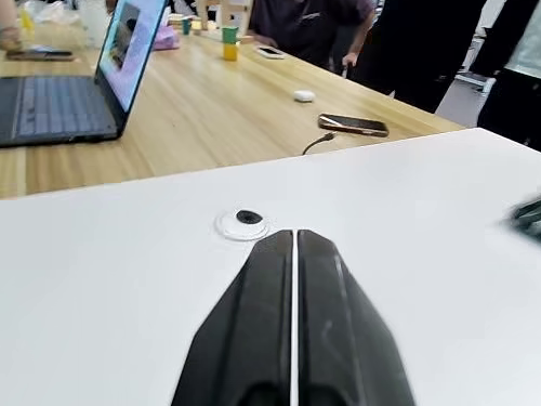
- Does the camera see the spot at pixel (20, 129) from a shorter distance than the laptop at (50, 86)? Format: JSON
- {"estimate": true}
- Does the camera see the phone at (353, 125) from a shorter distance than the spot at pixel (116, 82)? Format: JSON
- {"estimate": false}
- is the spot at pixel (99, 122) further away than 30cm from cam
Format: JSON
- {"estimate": true}
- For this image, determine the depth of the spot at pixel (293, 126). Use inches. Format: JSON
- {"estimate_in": 24.2}
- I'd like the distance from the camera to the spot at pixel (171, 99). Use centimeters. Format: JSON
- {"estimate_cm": 64.7}
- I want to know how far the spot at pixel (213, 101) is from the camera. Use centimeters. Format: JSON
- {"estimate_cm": 67.0}
